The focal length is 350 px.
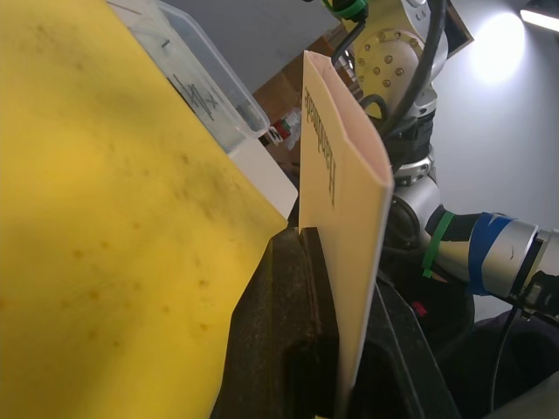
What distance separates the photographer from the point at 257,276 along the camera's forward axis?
0.229ft

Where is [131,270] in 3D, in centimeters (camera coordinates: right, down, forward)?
(-8.6, 3.7, 20.3)

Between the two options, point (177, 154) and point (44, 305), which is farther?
point (177, 154)

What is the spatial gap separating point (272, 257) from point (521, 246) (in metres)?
0.285

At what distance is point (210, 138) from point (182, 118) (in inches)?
1.67

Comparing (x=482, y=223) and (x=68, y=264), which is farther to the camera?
(x=482, y=223)

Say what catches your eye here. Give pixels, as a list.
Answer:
- matchbox (343,210)

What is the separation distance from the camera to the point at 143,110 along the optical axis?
1.037 feet

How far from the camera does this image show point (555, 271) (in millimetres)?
263

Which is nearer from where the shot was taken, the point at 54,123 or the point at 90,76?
the point at 54,123

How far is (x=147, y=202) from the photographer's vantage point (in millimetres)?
250

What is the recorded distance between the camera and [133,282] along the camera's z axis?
0.199m

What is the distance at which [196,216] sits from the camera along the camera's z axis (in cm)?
29.3

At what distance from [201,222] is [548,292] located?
28.2 centimetres

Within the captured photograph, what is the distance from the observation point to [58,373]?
139mm

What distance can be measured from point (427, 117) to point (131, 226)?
24.7 centimetres

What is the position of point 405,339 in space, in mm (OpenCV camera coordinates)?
(23, 23, 61)

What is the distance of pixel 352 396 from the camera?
6.1 cm
